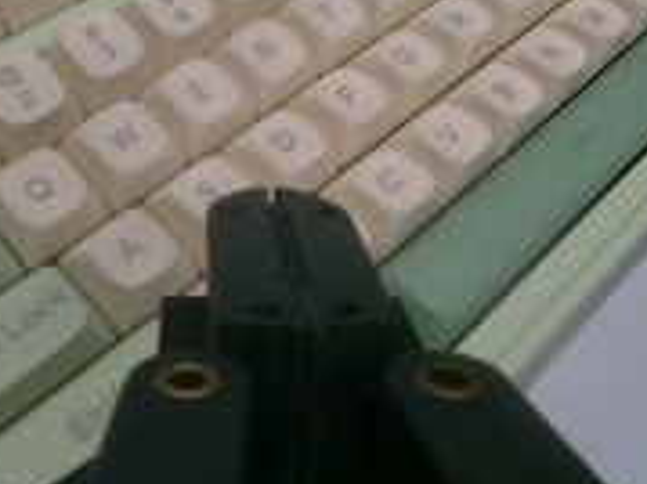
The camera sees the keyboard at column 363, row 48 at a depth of 17.4 centimetres.
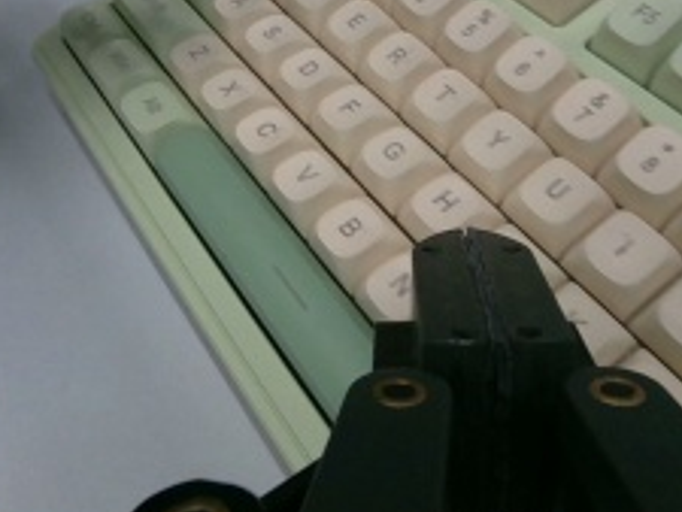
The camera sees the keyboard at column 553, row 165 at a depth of 13.7 centimetres.
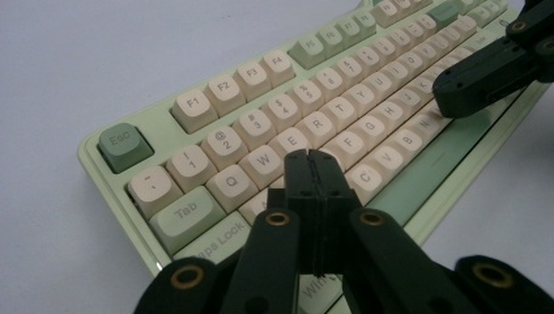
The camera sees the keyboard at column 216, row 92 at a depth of 14.8 centimetres.
